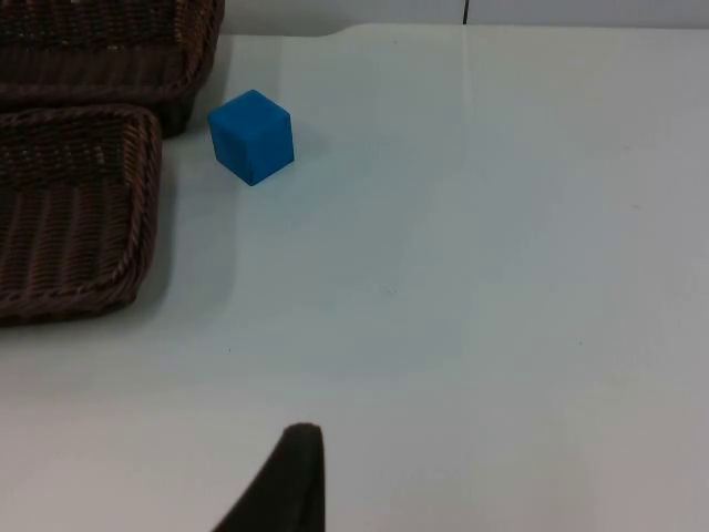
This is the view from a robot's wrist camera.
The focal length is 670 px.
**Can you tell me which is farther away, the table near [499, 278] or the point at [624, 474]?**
table near [499, 278]

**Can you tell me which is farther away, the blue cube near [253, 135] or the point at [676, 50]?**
point at [676, 50]

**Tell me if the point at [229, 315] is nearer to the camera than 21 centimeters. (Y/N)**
N

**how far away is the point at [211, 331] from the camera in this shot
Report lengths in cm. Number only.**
47.3

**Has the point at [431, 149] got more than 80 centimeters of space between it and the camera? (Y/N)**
N

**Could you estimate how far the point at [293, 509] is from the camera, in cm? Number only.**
8.4

